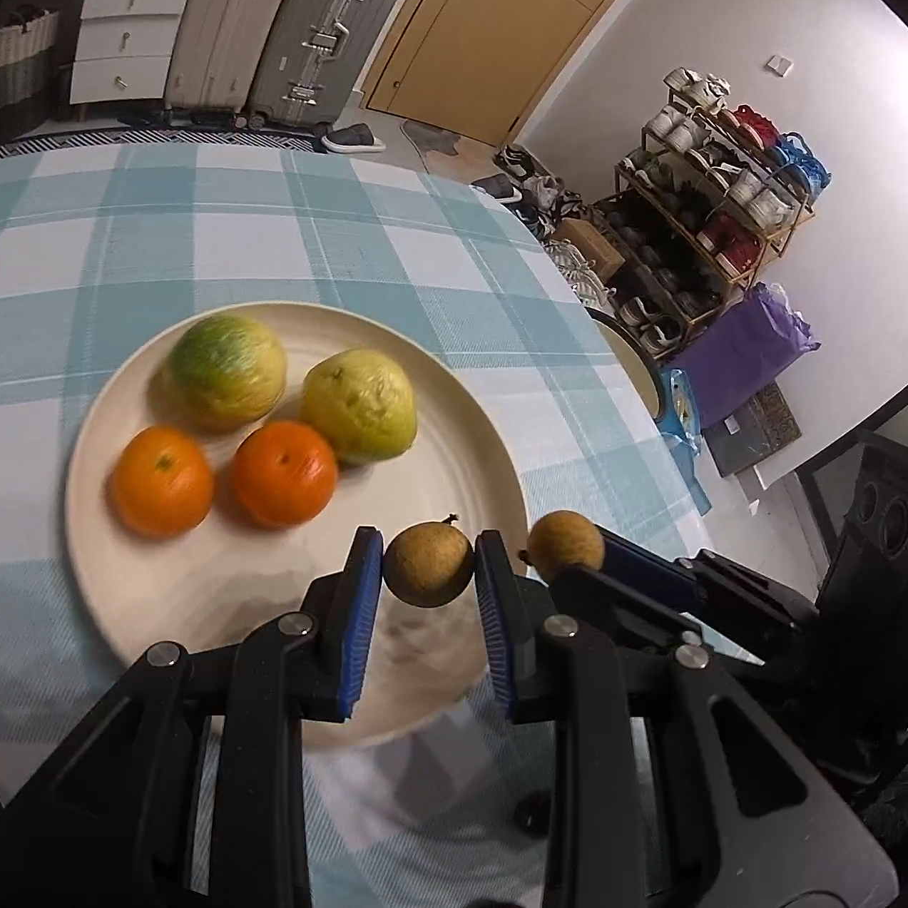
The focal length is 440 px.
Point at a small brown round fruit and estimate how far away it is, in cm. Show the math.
Pixel: (428, 564)
Endpoints: (416, 524), (441, 606)
Size in pixels = sqrt((441 - 416)^2 + (606 - 524)^2) = 86 px
Real size: about 2.6 cm
Distance = focal length * real size / size in pixels = 440 * 2.6 / 86 = 13.3 cm
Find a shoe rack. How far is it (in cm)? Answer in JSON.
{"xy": [712, 217], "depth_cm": 131.1}
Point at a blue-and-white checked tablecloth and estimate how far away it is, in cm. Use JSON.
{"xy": [84, 267], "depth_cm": 21.4}
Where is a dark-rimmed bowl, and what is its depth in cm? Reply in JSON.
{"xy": [640, 366], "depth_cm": 82.8}
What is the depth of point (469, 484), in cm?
25.0
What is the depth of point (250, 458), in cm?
17.4
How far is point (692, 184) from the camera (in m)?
1.409
